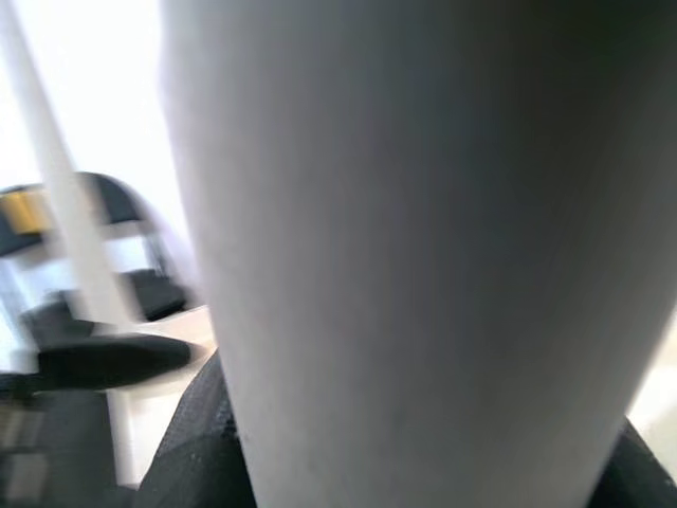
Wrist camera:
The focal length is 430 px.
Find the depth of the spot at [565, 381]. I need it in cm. I'd estimate 5.5cm.
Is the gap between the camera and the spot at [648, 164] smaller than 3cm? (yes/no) no
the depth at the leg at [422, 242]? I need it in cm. Looks like 4.9cm.
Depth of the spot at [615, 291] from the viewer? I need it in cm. Close to 5.1cm.
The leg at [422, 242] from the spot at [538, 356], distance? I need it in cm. Around 2.0cm.
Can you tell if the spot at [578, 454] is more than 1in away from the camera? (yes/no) yes
